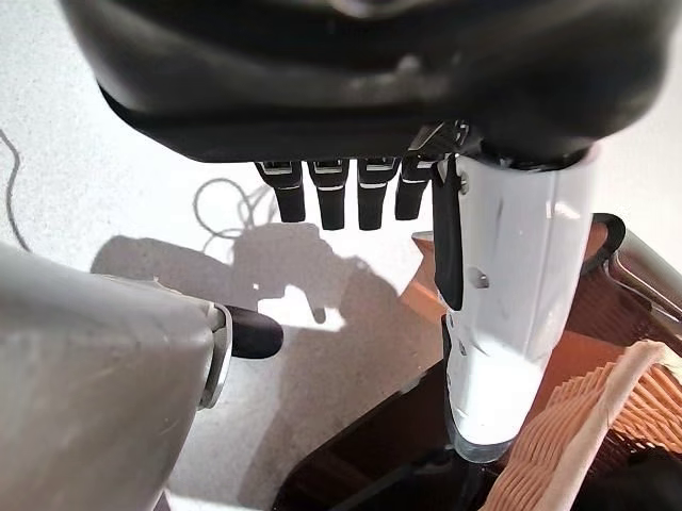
Input: depth of the surface at [320, 410]
Output: 0.494 m.
Input: Please report the distance between the lens and the surface at [533, 422].
Output: 0.219 m.
Input: 1.2 m — is the surface at [324, 317] closer than that to the camera? (yes/no)
Output: Yes.
Input: Depth to the surface at [38, 67], please.
Output: 0.437 m.
Input: What's the distance from my viewpoint to the surface at [134, 273]?
Output: 0.437 m.
Input: The surface at [374, 431] nearer to the lens than the surface at [179, 181]? (yes/no)
Output: Yes.
